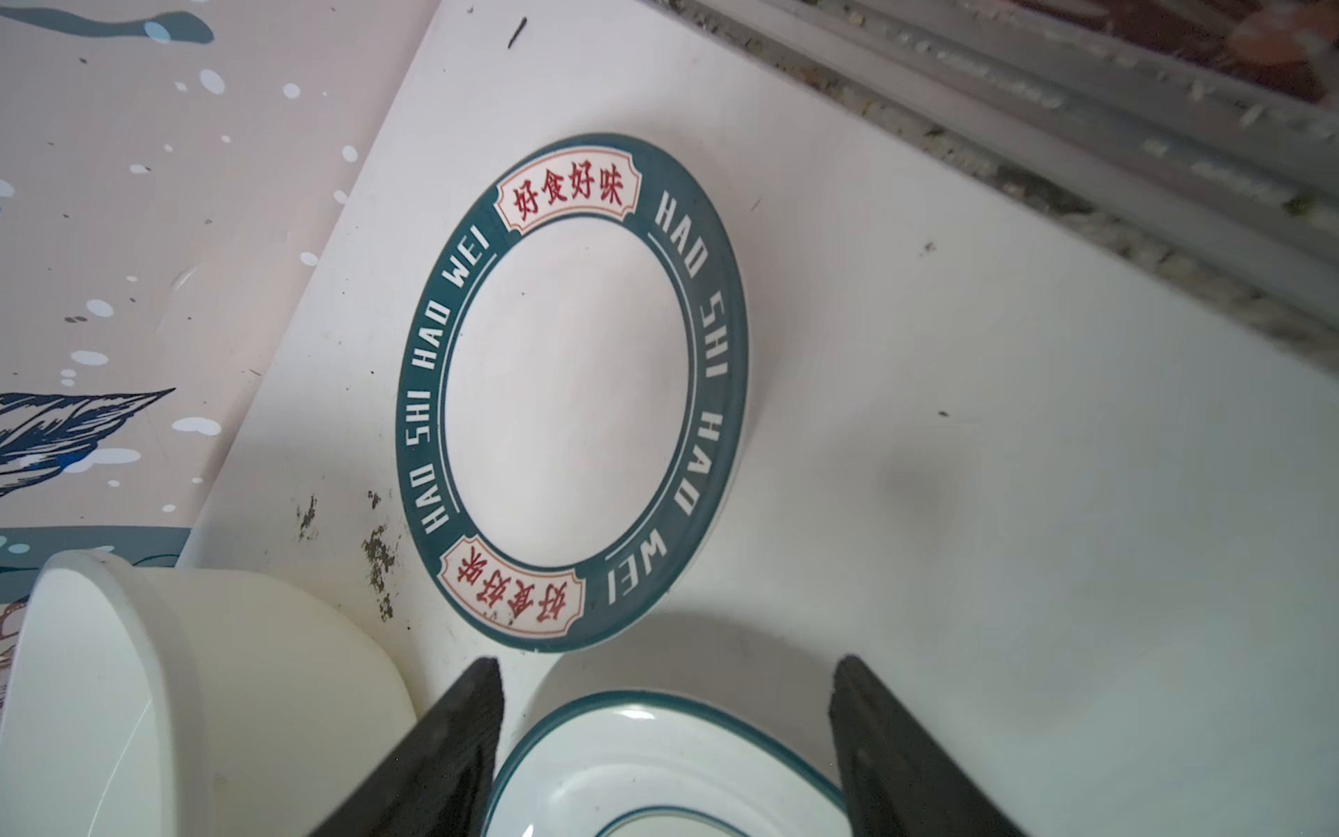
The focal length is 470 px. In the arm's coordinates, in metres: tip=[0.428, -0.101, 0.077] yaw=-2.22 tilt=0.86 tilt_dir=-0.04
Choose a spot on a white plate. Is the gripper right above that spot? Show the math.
White plate: pixel (634, 762)
Going straight down, the gripper lands at: (767, 626)
Gap right in the picture ~ -0.047 m
Gap up in the picture ~ -0.043 m
Picture right, in the arm's axes = (cos(yaw), sin(yaw)) = (cos(-2.22), sin(-2.22)) = (-0.605, -0.797)
Picture up, in the arm's axes = (-sin(yaw), cos(yaw)) = (0.797, -0.605)
Move = gap right * picture right + gap up * picture up = -0.047 * (-0.605, -0.797) + (-0.043) * (0.797, -0.605) = (-0.006, 0.063) m
Target = tip + move = (0.428, -0.101) + (-0.006, 0.063) = (0.422, -0.038) m
Length of the move = sqrt((-0.006)**2 + 0.063**2) = 0.063 m
Lined up (within 0.02 m)? 0.063 >= 0.02, so no
